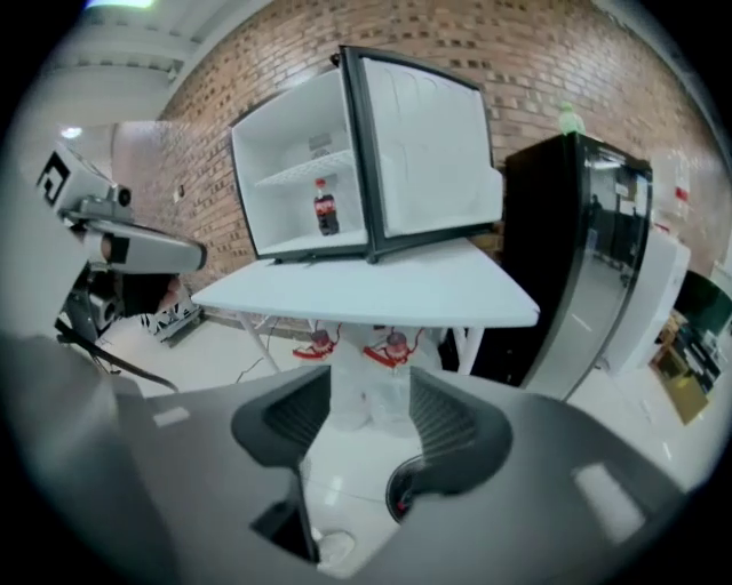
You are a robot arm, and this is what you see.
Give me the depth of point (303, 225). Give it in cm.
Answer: 64.9 centimeters
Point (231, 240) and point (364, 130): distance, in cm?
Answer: 125.3 centimeters
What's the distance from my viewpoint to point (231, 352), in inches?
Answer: 49.8 inches
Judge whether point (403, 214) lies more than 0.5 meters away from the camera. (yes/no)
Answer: no
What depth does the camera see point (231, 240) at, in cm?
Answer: 103.0 centimeters
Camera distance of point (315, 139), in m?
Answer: 0.480 meters
